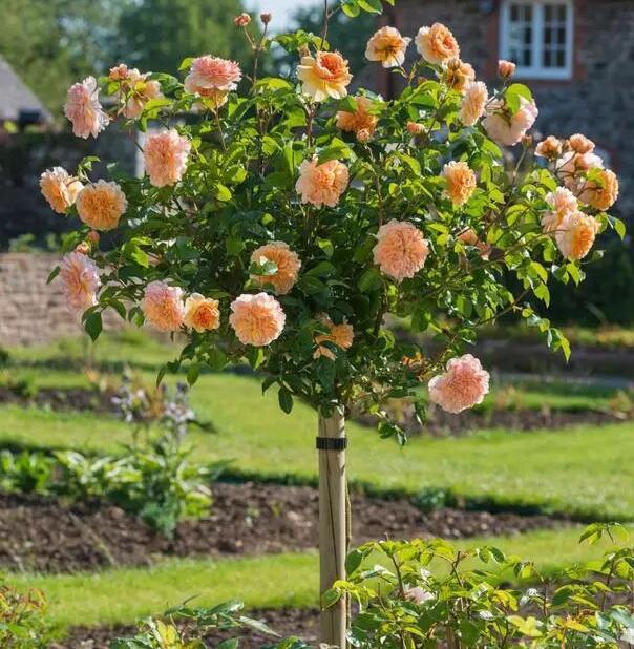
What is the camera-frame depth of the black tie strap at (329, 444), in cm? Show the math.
Edges: (315, 443), (347, 444)
Physical span across the line of sight ≈ 9.3 cm
Apparent span = √((347 - 315)² + (444 - 443)²) = 32 px
Focal length ≈ 2290 px
Depth = focal length · physical span / apparent span = 2290 · 9.3 / 32 = 665.5 cm
